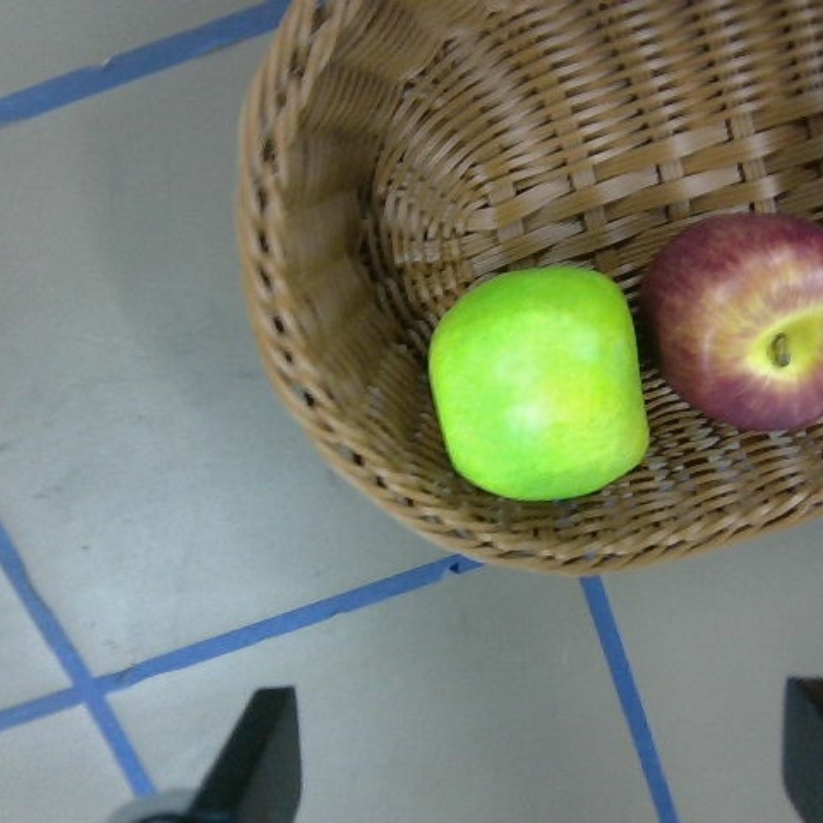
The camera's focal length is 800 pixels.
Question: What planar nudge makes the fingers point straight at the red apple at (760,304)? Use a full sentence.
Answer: For the TCP to aim directly at the red apple at (760,304), the required in-plane correction is 83 millimetres right and 81 millimetres up.

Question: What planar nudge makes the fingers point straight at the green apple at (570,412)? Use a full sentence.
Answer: For the TCP to aim directly at the green apple at (570,412), the required in-plane correction is 19 millimetres right and 45 millimetres up.

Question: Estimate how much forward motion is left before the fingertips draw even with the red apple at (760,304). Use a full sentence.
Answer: In the gripper's forward direction, the gap from the tips to the red apple at (760,304) measures 117 millimetres.

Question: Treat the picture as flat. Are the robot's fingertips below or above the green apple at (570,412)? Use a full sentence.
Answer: In the picture, the robot's fingertips are below the green apple at (570,412).

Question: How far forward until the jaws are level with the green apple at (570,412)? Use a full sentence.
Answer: The fingertips would draw level with the green apple at (570,412) after a forward move of 111 millimetres.

